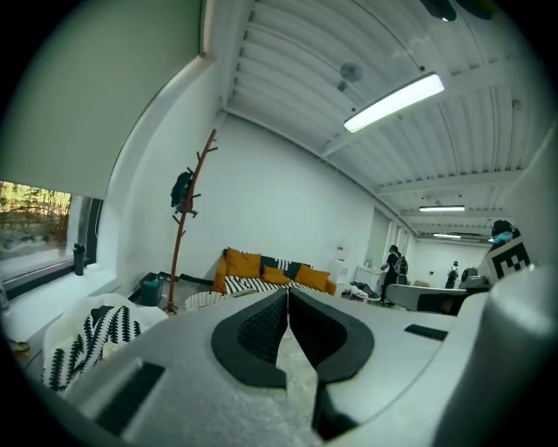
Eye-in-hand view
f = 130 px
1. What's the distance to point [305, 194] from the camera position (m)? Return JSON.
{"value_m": 2.30}
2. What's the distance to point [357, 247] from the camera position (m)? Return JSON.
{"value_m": 2.92}
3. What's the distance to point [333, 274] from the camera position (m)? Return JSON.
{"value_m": 2.38}
